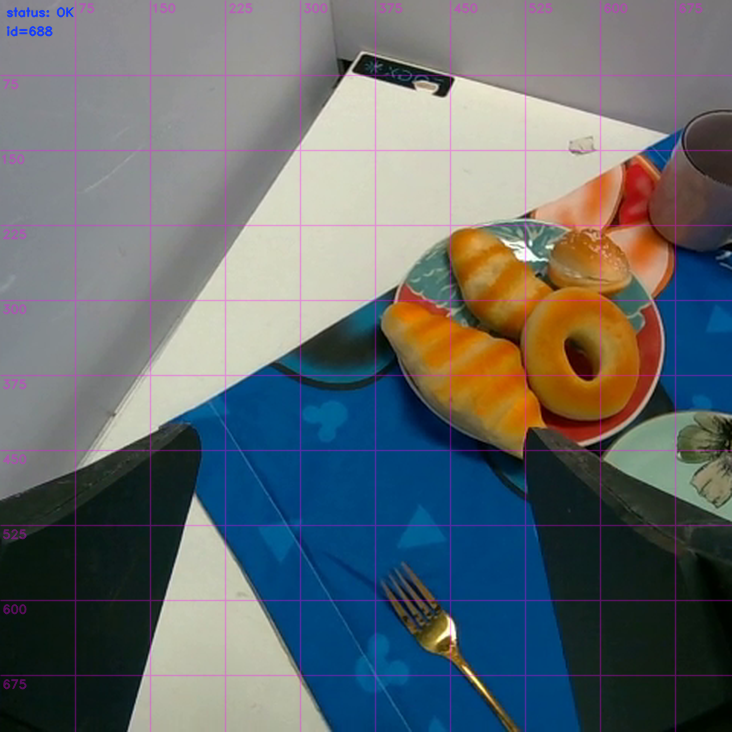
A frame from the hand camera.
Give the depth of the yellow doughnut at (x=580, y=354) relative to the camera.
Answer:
0.438m
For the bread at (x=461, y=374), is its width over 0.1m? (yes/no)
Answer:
No
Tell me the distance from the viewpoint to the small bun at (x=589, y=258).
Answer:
0.452m
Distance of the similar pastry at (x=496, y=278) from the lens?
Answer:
0.472m
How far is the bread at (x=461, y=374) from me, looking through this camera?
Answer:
0.415m
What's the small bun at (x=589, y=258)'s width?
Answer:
0.063m
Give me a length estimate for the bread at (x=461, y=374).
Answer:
0.121m
